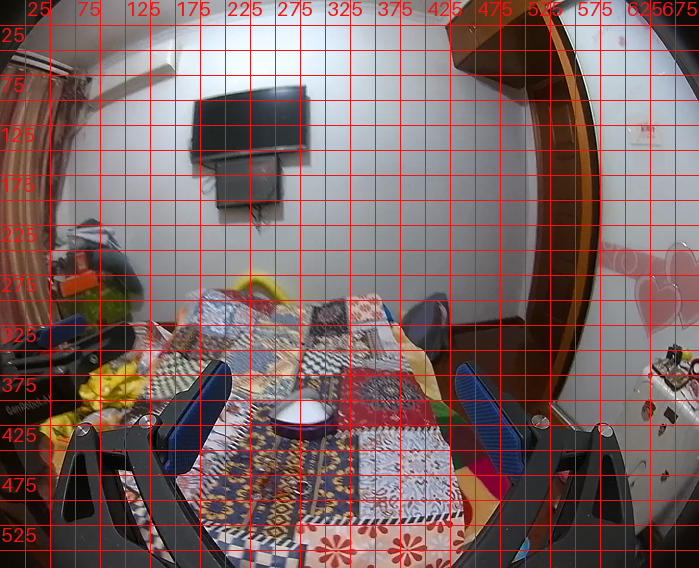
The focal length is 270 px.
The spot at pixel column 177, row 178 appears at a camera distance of 1.41m.
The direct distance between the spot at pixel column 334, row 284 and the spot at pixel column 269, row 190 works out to 0.71m.
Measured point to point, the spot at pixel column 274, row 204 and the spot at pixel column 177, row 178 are 0.71m apart.
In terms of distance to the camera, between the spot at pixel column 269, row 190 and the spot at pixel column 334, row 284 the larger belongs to the spot at pixel column 334, row 284.
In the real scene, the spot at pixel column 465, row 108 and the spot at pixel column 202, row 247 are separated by 2.05m, point to point.
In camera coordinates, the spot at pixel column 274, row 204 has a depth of 1.54m.
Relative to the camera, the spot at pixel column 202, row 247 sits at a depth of 1.56m.
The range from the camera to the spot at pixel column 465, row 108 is 1.45m.
